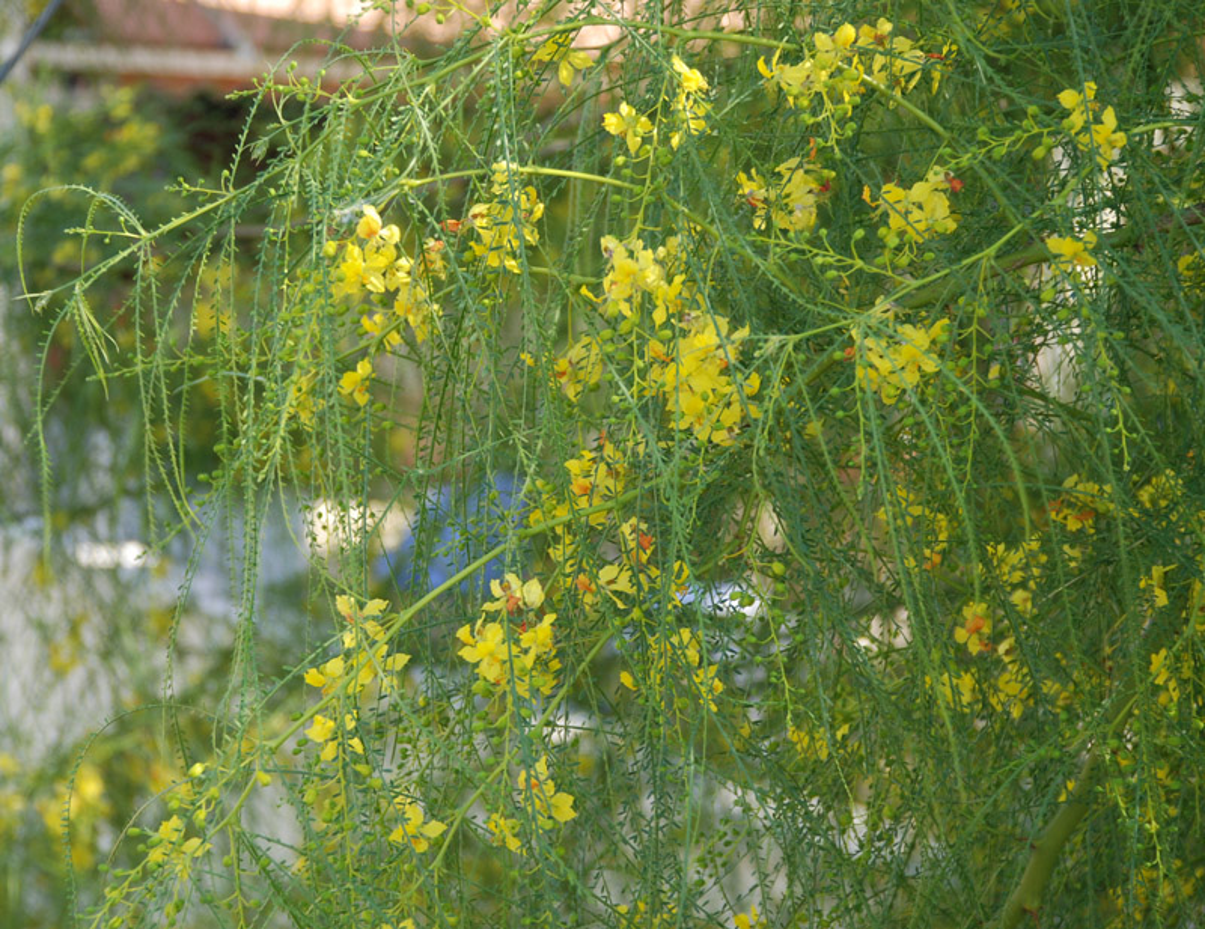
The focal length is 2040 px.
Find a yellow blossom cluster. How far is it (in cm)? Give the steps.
Pixel: (853, 65)
Opposite edges: (764, 77), (952, 50)
Span in pixels = sqrt((952 - 764)**2 + (77 - 50)**2) = 190 px
True span ~ 10.5 cm
Distance from the camera = focal length * true span / span in pixels = 2040 * 10.5 / 190 = 112.7 cm
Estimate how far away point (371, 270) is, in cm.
108.2
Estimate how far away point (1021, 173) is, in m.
1.26
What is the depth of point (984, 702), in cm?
130.6
